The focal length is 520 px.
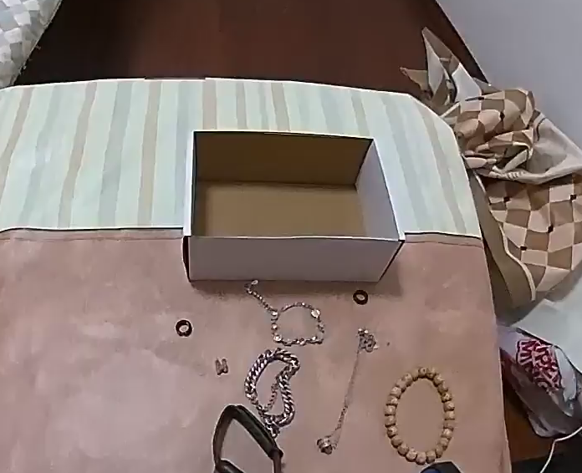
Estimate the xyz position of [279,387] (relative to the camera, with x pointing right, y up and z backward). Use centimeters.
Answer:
(-0.8, -12.3, -40.7)

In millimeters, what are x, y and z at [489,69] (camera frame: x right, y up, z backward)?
(583, 491, -1357)

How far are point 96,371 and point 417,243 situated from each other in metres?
0.333

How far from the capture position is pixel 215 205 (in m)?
0.501

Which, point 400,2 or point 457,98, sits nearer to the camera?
point 457,98

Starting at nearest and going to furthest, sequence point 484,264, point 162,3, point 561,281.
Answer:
point 484,264, point 561,281, point 162,3

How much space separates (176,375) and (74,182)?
0.772 ft

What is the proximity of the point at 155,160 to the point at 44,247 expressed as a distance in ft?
0.494

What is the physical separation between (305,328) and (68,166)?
299 mm

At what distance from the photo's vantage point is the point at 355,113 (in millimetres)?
613

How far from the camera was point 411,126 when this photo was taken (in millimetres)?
610

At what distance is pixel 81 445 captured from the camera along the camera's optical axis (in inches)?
13.82

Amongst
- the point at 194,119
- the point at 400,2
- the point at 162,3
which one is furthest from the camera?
the point at 400,2

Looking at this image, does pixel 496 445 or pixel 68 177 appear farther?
pixel 68 177

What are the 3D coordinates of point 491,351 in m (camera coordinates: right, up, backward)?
(0.197, -0.103, -0.462)

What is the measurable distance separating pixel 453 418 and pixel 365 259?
0.159m

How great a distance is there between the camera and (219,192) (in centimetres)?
51.0

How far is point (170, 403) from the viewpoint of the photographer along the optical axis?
38.5 cm

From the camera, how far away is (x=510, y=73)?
1.257 metres

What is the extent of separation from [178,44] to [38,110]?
93.2 cm

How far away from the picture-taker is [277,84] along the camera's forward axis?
62.5cm

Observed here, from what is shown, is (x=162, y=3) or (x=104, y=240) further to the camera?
(x=162, y=3)

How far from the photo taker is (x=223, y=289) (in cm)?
45.2
